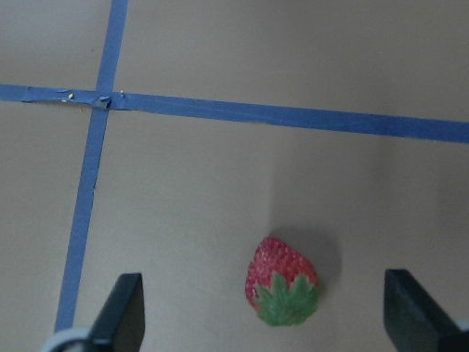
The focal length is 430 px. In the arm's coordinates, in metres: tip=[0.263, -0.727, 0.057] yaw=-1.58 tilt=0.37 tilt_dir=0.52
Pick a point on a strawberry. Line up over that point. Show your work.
Strawberry: pixel (281, 280)
Going straight down, the gripper lands at: (269, 276)
Gap right in the image ~ 0.005 m
Gap up in the image ~ -0.001 m
Image right, in the arm's axes = (cos(yaw), sin(yaw)) = (cos(-1.58), sin(-1.58)) = (-0.009, -1.000)
Image up, in the arm's axes = (-sin(yaw), cos(yaw)) = (1.000, -0.009)
Move = gap right * image right + gap up * image up = 0.005 * (-0.009, -1.000) + (-0.001) * (1.000, -0.009) = (-0.001, -0.005) m
Goal = tip + move = (0.263, -0.727) + (-0.001, -0.005) = (0.262, -0.732) m
Length of the move = sqrt((-0.001)**2 + (-0.005)**2) = 0.005 m
Lined up before moving (within 0.02 m)? 0.005 < 0.02, so yes
